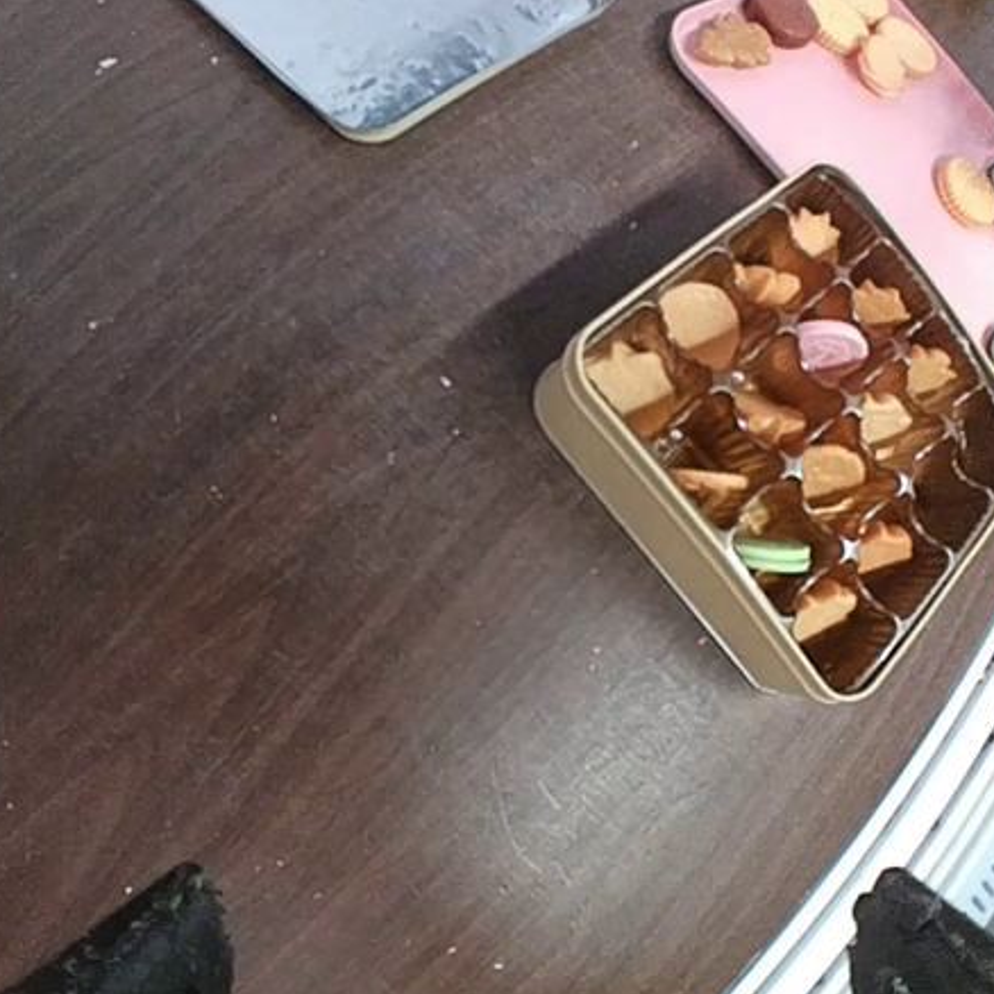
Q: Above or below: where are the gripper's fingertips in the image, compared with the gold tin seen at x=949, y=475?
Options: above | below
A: below
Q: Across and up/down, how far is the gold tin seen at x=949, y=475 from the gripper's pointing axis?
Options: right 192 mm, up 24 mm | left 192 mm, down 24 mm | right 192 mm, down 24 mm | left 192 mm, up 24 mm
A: right 192 mm, down 24 mm
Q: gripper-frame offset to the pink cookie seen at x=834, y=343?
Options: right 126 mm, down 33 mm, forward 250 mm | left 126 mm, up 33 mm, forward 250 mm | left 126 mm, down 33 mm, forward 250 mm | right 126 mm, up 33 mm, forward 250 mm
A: right 126 mm, up 33 mm, forward 250 mm
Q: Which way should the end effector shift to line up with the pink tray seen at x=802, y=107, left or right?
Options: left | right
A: right
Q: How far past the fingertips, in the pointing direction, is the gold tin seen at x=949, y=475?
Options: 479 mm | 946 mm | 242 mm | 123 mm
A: 242 mm
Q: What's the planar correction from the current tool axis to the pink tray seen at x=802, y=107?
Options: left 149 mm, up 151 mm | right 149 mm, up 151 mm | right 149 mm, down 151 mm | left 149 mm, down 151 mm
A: right 149 mm, up 151 mm
